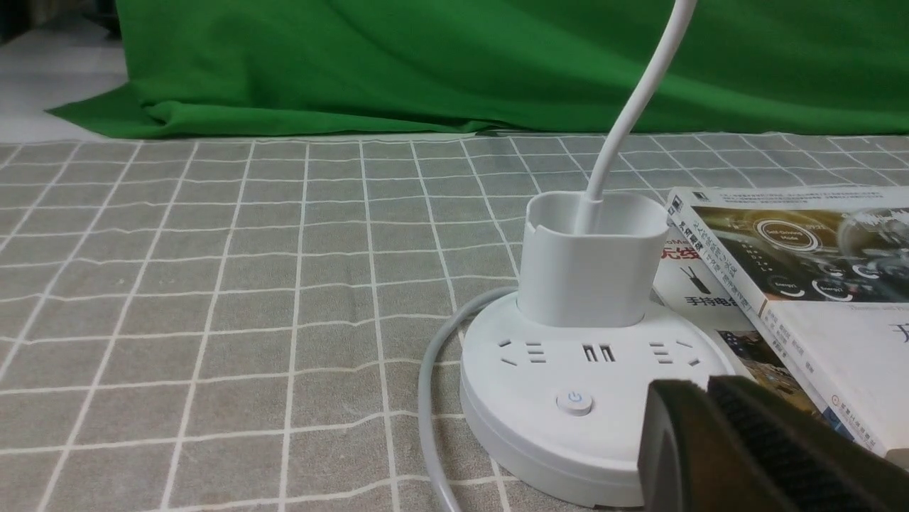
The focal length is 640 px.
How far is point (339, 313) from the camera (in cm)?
37.6
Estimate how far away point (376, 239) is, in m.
0.45
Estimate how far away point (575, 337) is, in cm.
32.3
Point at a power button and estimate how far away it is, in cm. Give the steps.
Location: (572, 400)
Edges: (556, 402), (592, 402)
Size in pixels = 592 − 556 = 36 px
Physical size ≈ 1.6 cm
Depth = focal length × physical size / size in pixels = 640 × 1.6 / 36 = 28.4 cm
